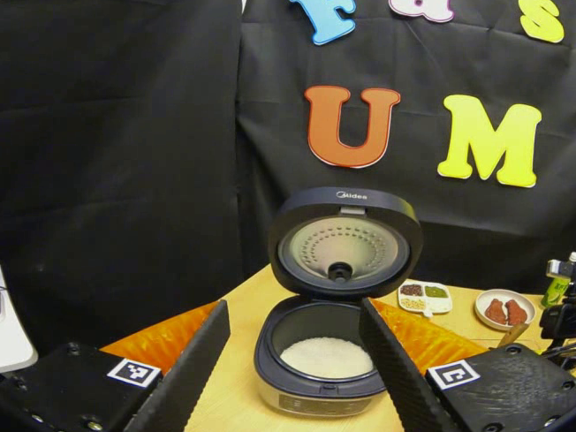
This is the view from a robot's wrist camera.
Now find how far the spot at 399,238 is from the spot at 291,289.
[A] 445 millimetres
[B] 209 millimetres
[C] 946 millimetres
Answer: [B]
Now find how far the spot at 420,91 is from the spot at 339,23.
[A] 183 millimetres
[B] 86 millimetres
[C] 392 millimetres
[D] 40 millimetres
Answer: [C]
Now find how far the spot at 391,285 is from the spot at 150,220.
[A] 1079 millimetres
[B] 698 millimetres
Answer: [B]
Of the spot at 391,285 and the spot at 420,91, which one is farther from the camera?
[A] the spot at 420,91
[B] the spot at 391,285
Answer: [A]
Estimate the camera's range to the spot at 150,220.
[A] 789 millimetres
[B] 1461 millimetres
Answer: [A]
Need to know if the spot at 339,23 is further from the camera than the spot at 399,238.
[A] No
[B] Yes
Answer: [B]
